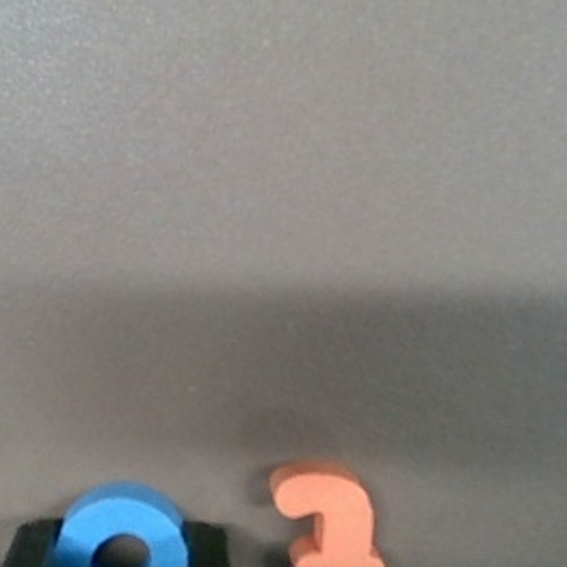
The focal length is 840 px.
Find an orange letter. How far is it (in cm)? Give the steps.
Location: (336, 563)
Opposite edges: (291, 554), (370, 532)
Apparent size = sqrt((370 - 291)**2 + (554 - 532)**2) = 82 px
Physical size ~ 1.5 cm
Depth = focal length * physical size / apparent size = 840 * 1.5 / 82 = 15.4 cm
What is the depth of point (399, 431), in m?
0.16
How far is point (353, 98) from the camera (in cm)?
15.1
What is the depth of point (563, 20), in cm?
14.9
